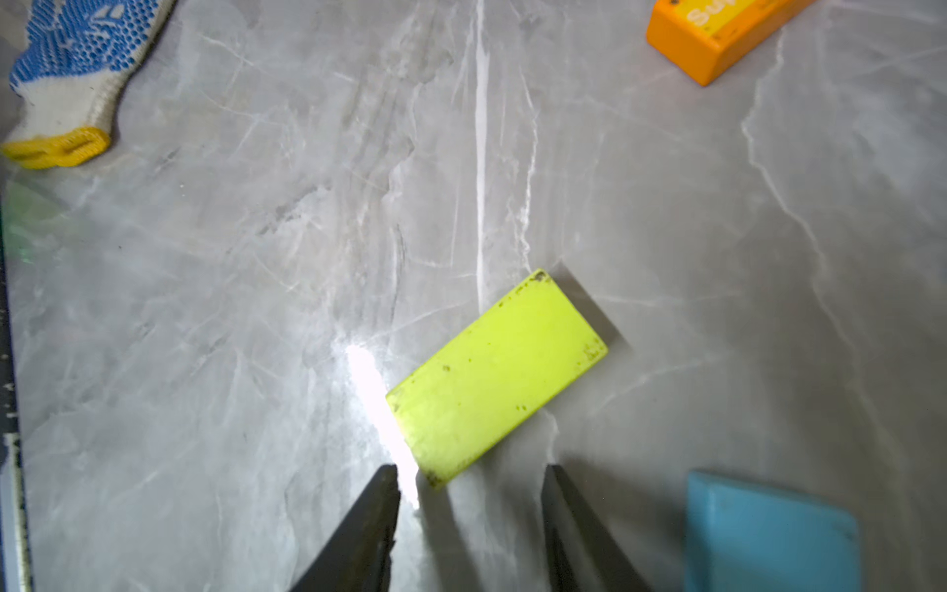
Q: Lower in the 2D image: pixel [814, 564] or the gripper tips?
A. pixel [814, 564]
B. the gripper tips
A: A
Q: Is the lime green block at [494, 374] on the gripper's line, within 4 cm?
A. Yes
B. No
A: A
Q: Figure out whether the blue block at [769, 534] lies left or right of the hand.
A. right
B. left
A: A
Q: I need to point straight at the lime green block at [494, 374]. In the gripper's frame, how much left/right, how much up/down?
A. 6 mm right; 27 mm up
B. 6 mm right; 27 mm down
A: A
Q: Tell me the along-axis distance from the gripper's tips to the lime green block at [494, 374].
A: 13 mm.
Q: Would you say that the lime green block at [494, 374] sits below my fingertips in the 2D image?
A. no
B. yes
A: A
